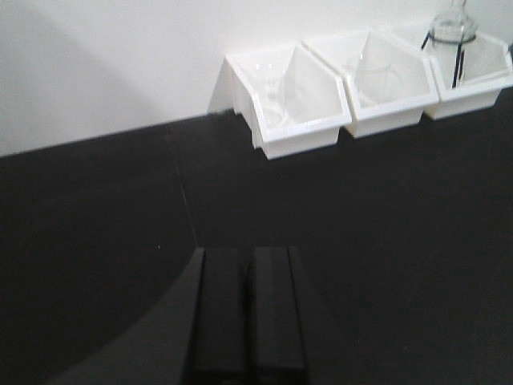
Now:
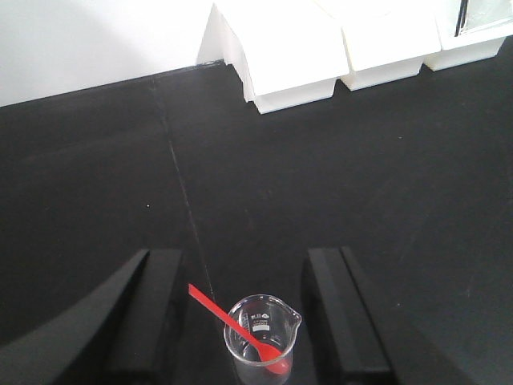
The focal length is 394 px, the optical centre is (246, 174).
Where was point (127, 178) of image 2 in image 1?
[138, 220]
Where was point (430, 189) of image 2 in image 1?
[434, 233]
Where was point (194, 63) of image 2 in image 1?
[205, 112]
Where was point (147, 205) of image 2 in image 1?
[158, 246]
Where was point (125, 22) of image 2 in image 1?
[142, 75]
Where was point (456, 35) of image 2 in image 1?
[454, 87]
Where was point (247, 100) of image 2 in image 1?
[255, 147]
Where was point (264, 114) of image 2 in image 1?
[271, 160]
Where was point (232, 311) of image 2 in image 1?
hidden
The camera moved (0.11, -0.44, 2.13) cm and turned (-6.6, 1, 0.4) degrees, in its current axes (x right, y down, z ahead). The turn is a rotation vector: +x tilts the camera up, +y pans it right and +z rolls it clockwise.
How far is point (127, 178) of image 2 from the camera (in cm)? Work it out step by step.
Same point in image 1: (138, 220)
Lens distortion: small
With the camera's turn undone = (138, 220) rotated by (6.6, -1, -0.4) degrees = (132, 175)
Shift in x = 132 - 127 = 5 px, too small to triangulate
Estimated depth ~ 56.3 cm
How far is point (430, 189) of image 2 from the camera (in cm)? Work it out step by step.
Same point in image 1: (434, 233)
Lens distortion: small
With the camera's turn undone = (434, 233) rotated by (6.6, -1, -0.4) degrees = (424, 186)
Shift in x = 424 - 430 = -6 px, too small to triangulate
Estimated depth ~ 50.4 cm
